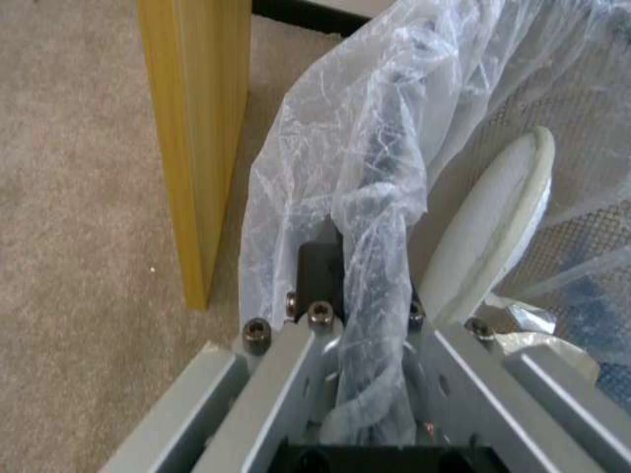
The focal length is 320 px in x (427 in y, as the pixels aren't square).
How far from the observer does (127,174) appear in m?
0.553

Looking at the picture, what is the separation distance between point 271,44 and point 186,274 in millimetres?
586

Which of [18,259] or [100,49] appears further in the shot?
[100,49]

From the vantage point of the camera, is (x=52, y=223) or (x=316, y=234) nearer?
(x=316, y=234)

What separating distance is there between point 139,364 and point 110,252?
15.5 centimetres

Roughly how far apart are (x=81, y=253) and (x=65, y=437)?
199 mm

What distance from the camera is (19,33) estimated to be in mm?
673

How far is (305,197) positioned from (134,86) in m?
0.681

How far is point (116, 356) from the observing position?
0.410m

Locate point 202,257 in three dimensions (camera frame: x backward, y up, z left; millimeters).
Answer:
(-405, -18, 142)

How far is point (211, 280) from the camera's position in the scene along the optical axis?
1.601ft

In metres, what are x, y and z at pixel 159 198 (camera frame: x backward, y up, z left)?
(-0.542, 0.052, 0.263)

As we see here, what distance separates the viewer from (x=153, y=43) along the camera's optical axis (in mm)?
239

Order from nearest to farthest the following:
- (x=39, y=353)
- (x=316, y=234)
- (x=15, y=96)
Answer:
1. (x=316, y=234)
2. (x=39, y=353)
3. (x=15, y=96)

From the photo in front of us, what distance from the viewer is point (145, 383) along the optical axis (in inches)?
15.65

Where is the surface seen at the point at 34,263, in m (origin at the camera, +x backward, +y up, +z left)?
(-0.450, -0.027, 0.398)

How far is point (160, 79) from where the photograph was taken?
257 millimetres

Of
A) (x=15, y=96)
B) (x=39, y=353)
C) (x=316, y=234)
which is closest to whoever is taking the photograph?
(x=316, y=234)

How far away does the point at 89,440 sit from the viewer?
0.360 m

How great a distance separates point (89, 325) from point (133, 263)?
3.41 inches

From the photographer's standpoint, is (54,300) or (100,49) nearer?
(54,300)

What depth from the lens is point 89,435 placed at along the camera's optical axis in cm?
36.3

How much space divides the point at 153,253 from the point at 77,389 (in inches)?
6.62
